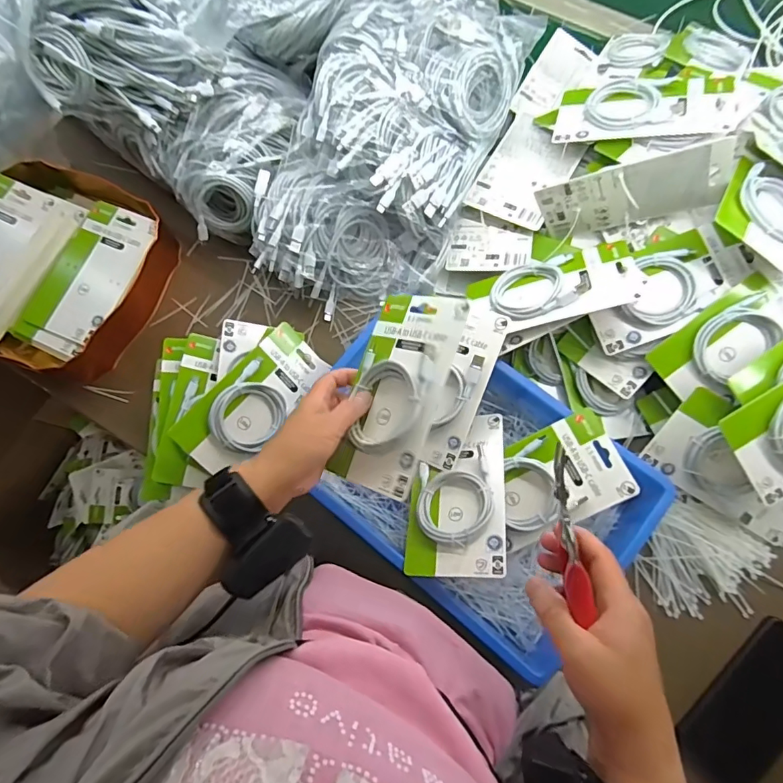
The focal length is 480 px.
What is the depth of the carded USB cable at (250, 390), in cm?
53.8
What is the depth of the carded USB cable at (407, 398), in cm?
42.2
